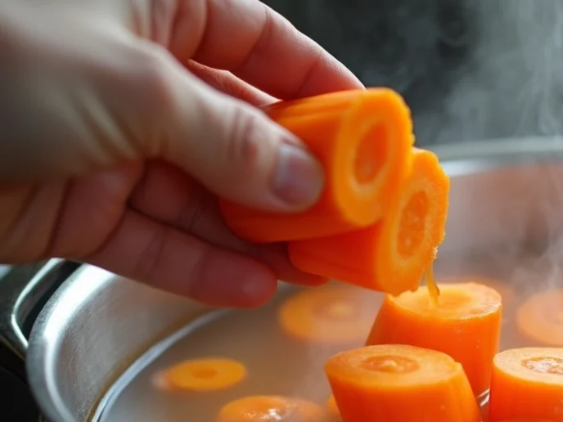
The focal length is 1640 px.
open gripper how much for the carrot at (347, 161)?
Something like 1.4in.

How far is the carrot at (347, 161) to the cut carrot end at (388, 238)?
approx 0.9in

